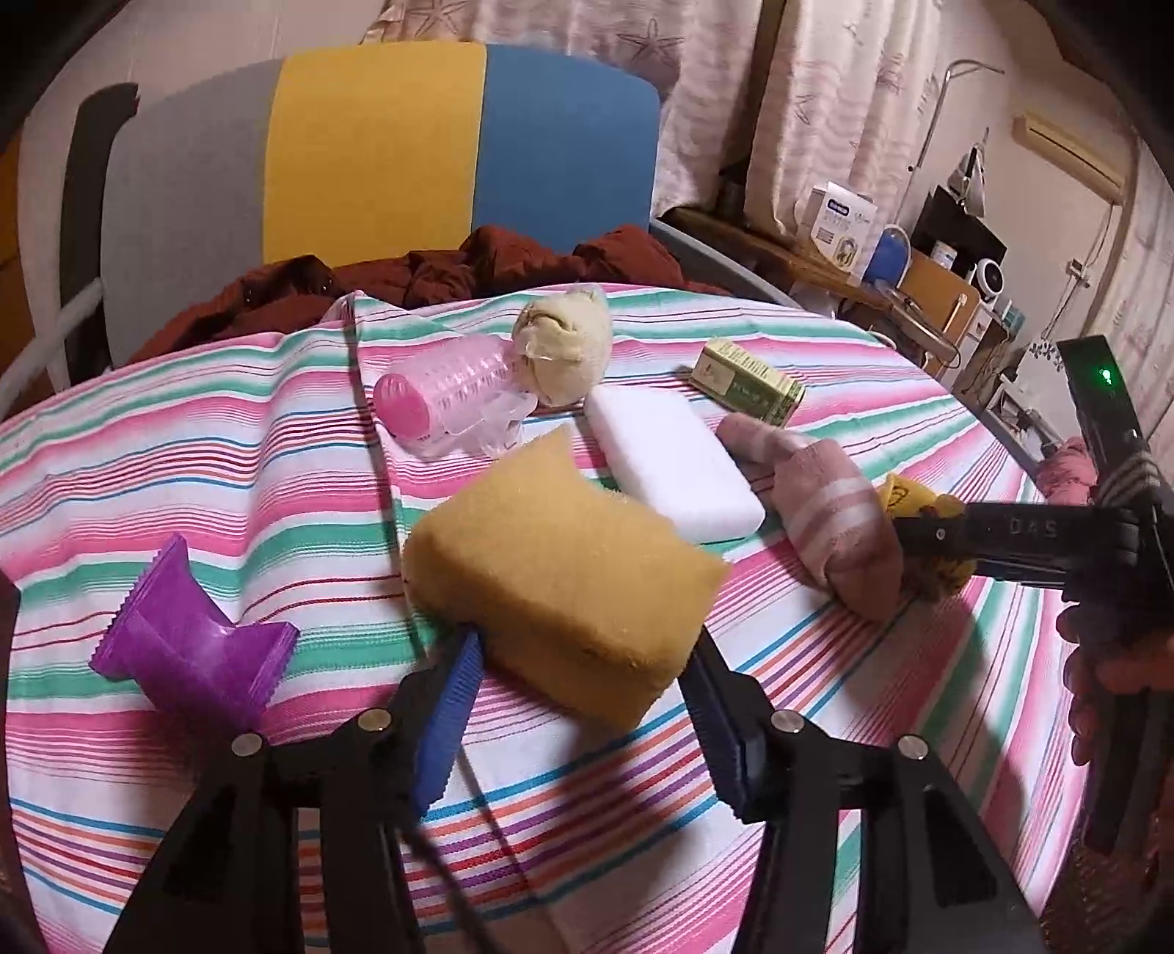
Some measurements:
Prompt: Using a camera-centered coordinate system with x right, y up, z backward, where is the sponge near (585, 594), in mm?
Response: [2, -19, -101]

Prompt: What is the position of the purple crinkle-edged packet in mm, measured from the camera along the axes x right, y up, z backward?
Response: [-102, -43, -87]

